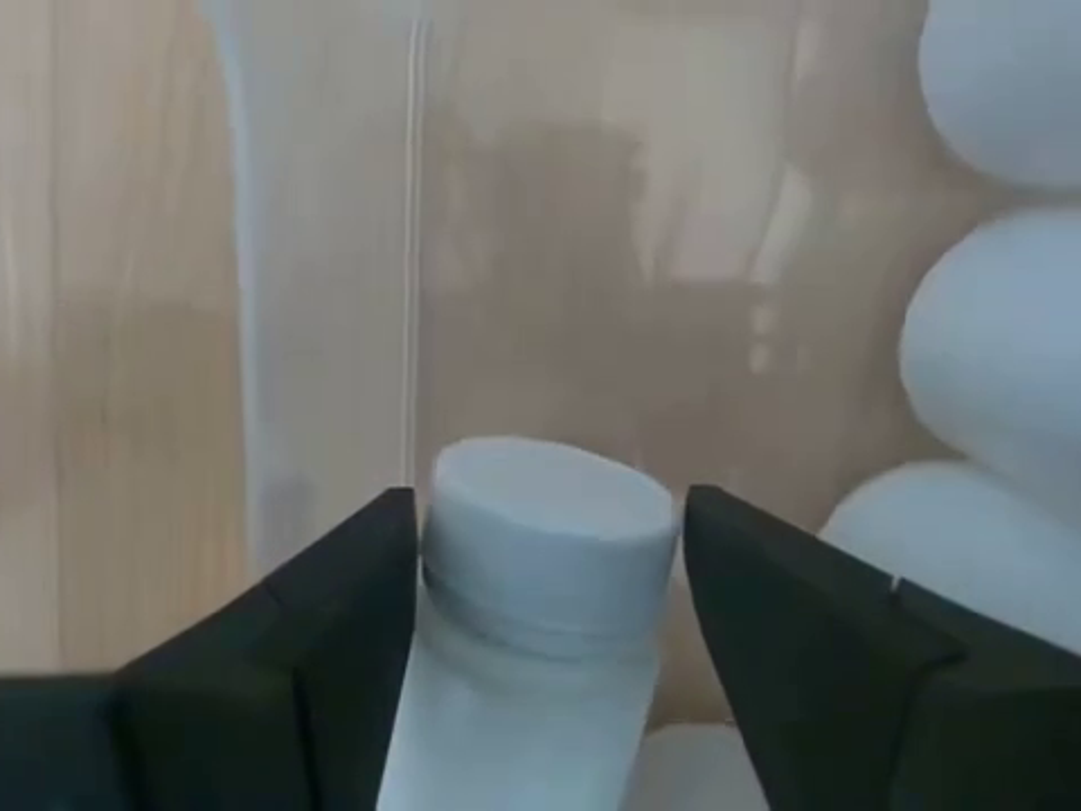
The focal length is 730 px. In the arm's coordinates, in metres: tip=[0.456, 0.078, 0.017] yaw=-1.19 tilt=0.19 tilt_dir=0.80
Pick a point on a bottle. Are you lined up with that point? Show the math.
Bottle: pixel (539, 598)
Going straight down, the gripper lands at: (543, 529)
Gap right in the image ≈ -0.001 m
Gap up in the image ≈ -0.004 m
Image right, in the arm's axes = (cos(yaw), sin(yaw)) = (cos(-1.19), sin(-1.19)) = (0.372, -0.928)
Image up, in the arm's axes = (-sin(yaw), cos(yaw)) = (0.928, 0.372)
Move = gap right * image right + gap up * image up = -0.001 * (0.372, -0.928) + (-0.004) * (0.928, 0.372) = (-0.004, -0.001) m
Target = tip + move = (0.456, 0.078) + (-0.004, -0.001) = (0.452, 0.077) m
Distance to move = sqrt((-0.004)^2 + (-0.001)^2) = 0.004 m
Lined up (within 0.02 m)? 0.004 < 0.02, so yes
